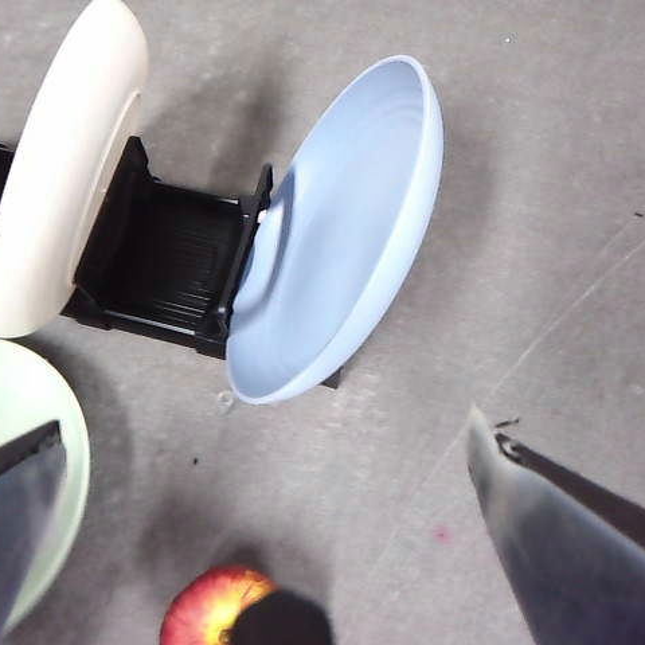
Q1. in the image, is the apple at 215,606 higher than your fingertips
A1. no

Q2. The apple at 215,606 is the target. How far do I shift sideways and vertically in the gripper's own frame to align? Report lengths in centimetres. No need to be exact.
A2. 3 to the left and 17 down

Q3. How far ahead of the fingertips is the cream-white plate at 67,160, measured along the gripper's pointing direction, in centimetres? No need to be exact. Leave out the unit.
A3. 16

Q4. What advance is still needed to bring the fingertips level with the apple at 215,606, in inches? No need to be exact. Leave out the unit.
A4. 5

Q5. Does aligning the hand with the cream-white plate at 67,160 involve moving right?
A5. no

